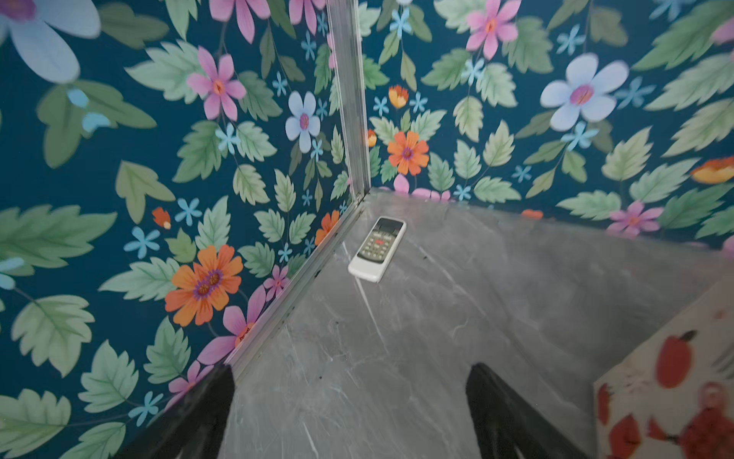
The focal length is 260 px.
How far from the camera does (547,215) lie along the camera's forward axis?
459mm

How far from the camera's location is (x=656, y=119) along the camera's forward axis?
33.4 centimetres

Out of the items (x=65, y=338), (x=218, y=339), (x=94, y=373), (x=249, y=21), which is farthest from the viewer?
(x=218, y=339)

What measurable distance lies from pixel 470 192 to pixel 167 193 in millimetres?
488

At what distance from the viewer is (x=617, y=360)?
10.73 inches

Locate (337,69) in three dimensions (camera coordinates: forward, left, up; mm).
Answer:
(465, 27, 277)

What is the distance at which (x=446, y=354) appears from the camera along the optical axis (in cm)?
29.8

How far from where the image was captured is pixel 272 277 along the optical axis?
0.43 metres

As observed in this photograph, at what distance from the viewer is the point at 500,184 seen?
46.9 cm

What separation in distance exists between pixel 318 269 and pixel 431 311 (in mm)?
187

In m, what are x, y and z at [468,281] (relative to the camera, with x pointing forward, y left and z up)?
(0.366, -0.166, -0.065)

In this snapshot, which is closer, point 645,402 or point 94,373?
point 645,402

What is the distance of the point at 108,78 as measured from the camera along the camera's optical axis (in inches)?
8.31

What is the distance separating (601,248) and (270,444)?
50.3 centimetres

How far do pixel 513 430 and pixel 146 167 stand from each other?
32.1 cm

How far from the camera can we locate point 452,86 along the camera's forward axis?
0.42 m

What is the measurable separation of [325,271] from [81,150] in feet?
0.98

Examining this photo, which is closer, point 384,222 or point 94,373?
point 94,373

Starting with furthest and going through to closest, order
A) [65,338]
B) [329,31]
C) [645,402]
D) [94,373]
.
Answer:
[329,31] > [94,373] > [65,338] > [645,402]

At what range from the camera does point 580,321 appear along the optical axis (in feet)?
1.00

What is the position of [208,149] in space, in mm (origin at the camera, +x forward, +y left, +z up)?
(297, 166, 90)

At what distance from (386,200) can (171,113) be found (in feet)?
1.23

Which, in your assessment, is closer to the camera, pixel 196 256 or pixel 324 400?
pixel 324 400
